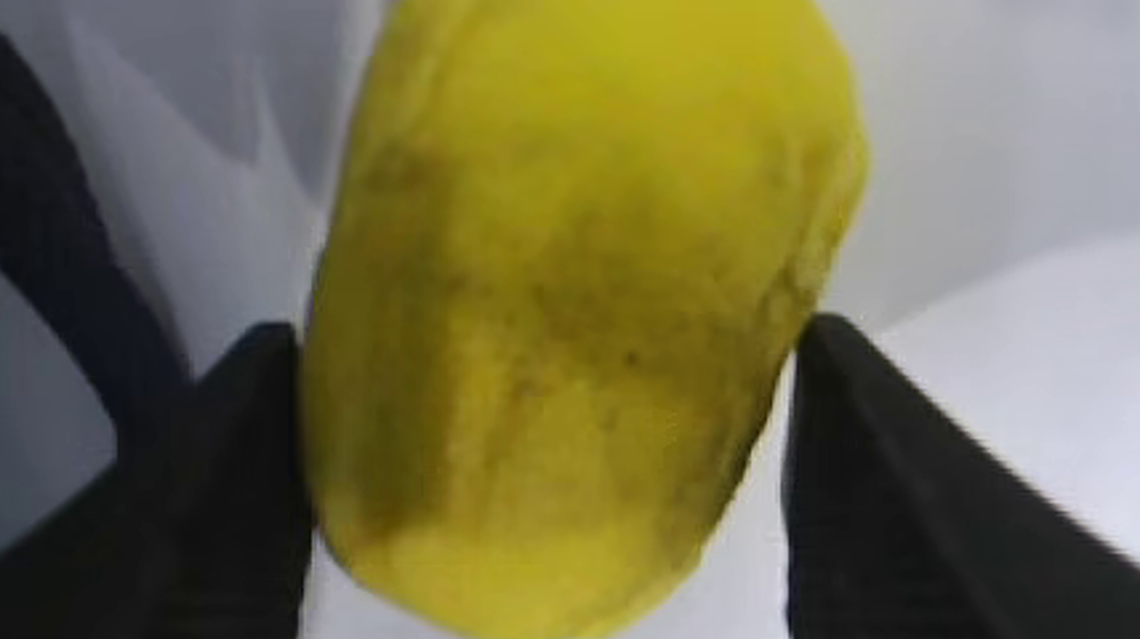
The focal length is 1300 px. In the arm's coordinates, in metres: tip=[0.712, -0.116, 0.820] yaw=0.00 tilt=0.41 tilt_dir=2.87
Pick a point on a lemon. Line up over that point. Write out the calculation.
Lemon: pixel (581, 267)
Where the gripper would land: (536, 409)
Gap right in the image ≈ 0.008 m
Gap up in the image ≈ 0.021 m
Image right, in the arm's axes = (cos(yaw), sin(yaw)) = (cos(0.00), sin(0.00)) = (1.000, 0.000)
Image up, in the arm's axes = (-sin(yaw), cos(yaw)) = (0.000, 1.000)
Move = gap right * image right + gap up * image up = 0.008 * (1.000, 0.000) + 0.021 * (0.000, 1.000) = (0.008, 0.021) m
Target = tip + move = (0.712, -0.116) + (0.008, 0.021) = (0.720, -0.095) m
Distance to move = sqrt(0.008^2 + 0.021^2) = 0.022 m
Lined up already (within 0.02 m)? 0.022 >= 0.02, so no
